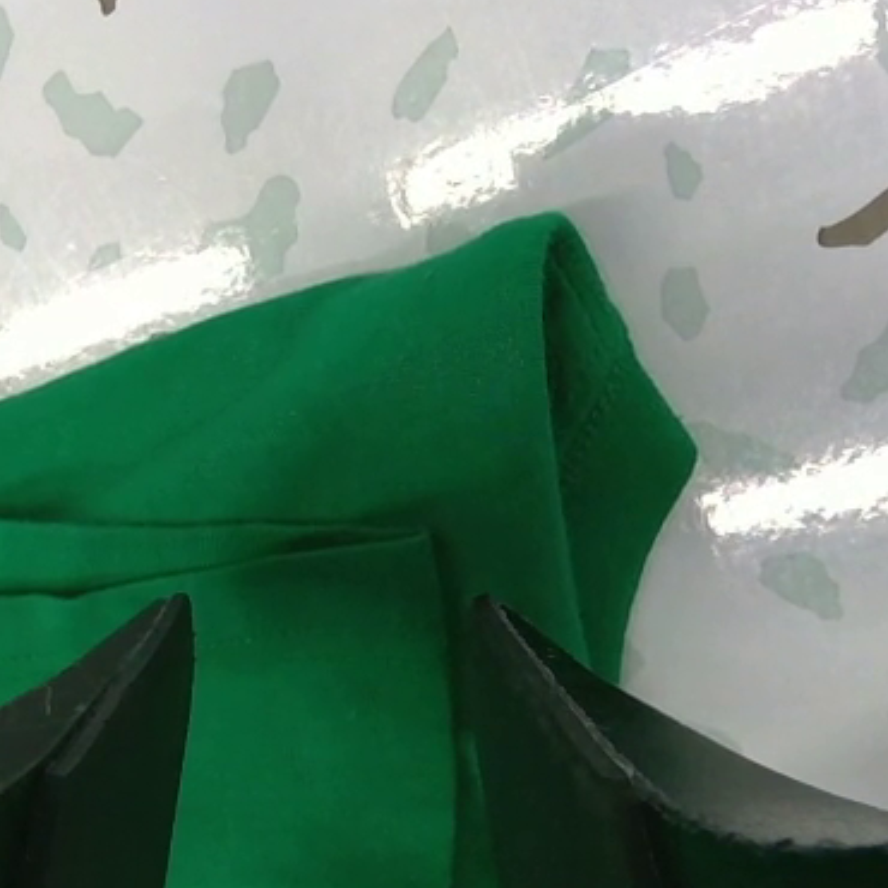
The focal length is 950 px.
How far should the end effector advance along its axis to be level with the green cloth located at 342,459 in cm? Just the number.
1.9
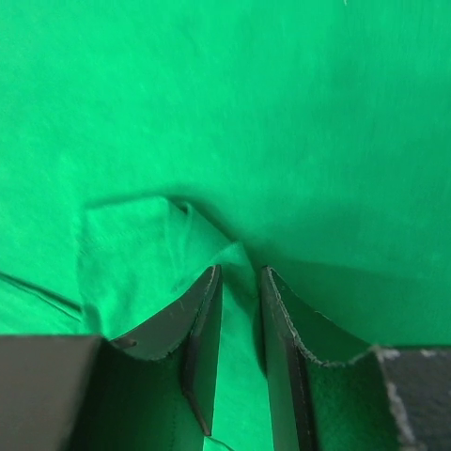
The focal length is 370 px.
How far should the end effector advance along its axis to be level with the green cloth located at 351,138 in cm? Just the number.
2.8
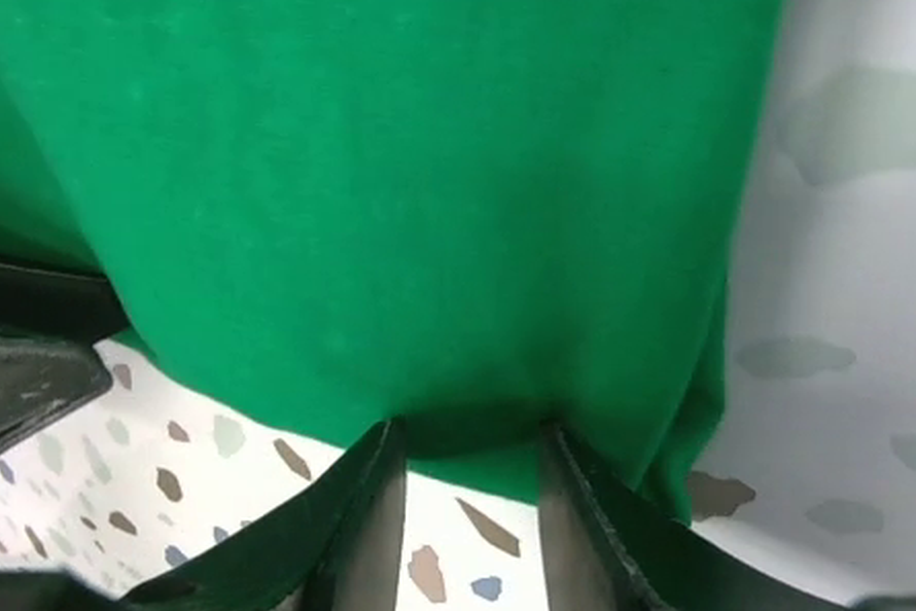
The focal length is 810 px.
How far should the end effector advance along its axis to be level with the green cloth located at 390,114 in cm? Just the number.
2.1
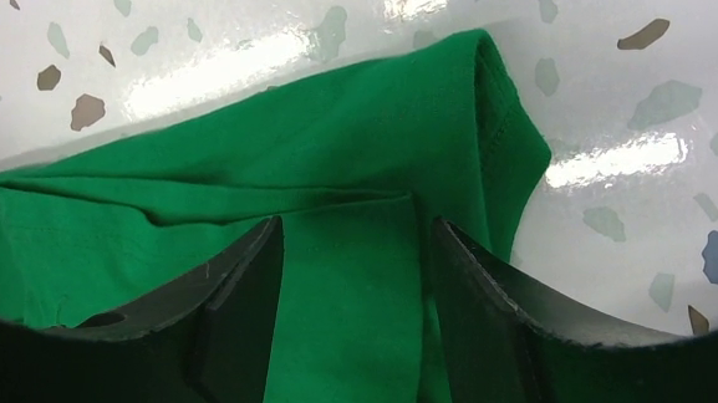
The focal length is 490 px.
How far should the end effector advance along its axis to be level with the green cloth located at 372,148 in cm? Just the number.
1.8
